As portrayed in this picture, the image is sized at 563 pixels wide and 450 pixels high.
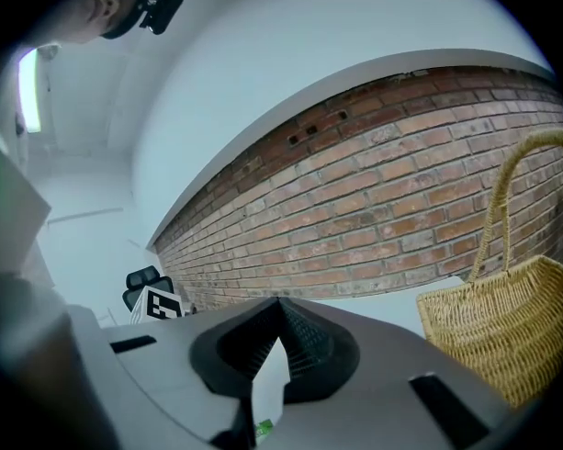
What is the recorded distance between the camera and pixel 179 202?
747 millimetres

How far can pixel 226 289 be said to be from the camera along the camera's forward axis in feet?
2.69

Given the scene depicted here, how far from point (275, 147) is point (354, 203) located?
0.36 metres

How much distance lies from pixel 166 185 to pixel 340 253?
1058mm

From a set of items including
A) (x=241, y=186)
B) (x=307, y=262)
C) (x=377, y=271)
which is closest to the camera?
(x=377, y=271)

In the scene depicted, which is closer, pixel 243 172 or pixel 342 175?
pixel 342 175

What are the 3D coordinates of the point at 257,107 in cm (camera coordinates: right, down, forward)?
(-7.5, -37.1, 36.5)

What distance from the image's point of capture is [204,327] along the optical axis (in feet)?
0.18

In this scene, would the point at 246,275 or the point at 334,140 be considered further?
the point at 246,275

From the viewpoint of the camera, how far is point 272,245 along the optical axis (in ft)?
1.93

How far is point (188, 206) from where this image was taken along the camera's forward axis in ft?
2.90

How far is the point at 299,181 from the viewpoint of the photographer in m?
0.49

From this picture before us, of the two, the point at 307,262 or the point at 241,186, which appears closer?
the point at 307,262

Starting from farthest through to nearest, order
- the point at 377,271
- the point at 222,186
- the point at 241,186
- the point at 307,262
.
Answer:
the point at 222,186
the point at 241,186
the point at 307,262
the point at 377,271

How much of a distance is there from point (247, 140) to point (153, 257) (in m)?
2.23

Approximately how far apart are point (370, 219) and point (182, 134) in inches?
38.03

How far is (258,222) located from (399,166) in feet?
1.83

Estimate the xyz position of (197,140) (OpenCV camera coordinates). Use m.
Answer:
(-0.378, -0.383, 0.524)

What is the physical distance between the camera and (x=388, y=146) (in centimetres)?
33.5

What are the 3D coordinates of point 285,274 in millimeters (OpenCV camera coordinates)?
(16, 212, 580)

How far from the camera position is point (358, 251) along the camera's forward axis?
42.8 centimetres

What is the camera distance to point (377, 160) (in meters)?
0.36

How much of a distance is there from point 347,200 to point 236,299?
82.3 centimetres
